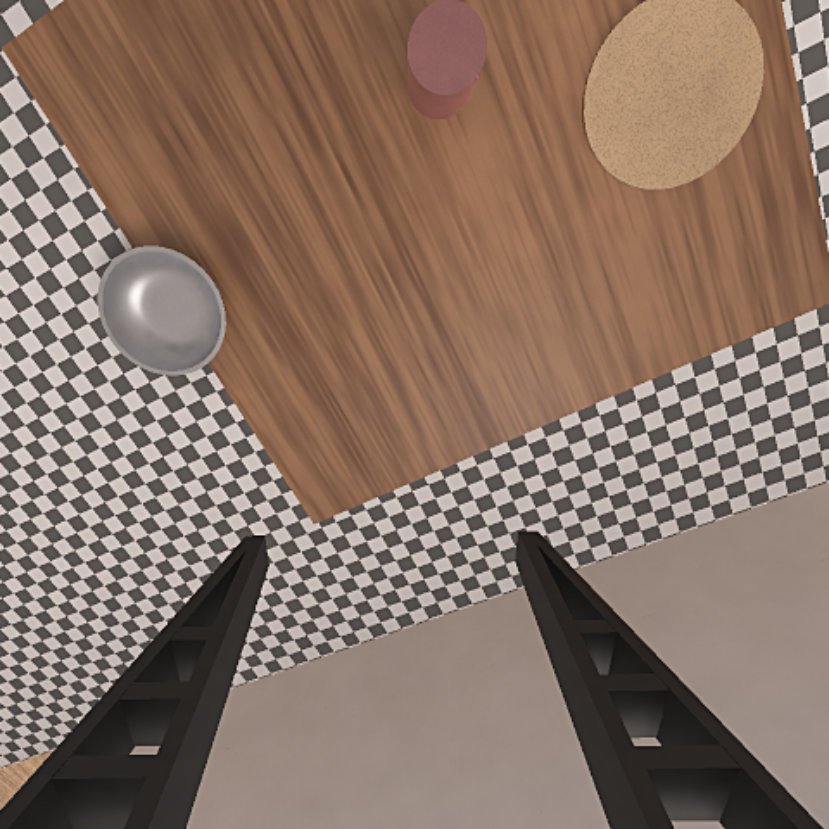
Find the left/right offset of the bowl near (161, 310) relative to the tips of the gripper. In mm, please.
It's 151 millimetres left.

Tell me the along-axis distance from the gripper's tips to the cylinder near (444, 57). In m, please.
Approximately 0.174 metres.

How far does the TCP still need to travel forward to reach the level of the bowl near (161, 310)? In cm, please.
23.2 centimetres more.

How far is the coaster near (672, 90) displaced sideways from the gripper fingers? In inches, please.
6.2 inches right.

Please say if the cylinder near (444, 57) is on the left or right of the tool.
My answer: right.

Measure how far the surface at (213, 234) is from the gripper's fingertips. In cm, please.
I estimate 26.8 centimetres.

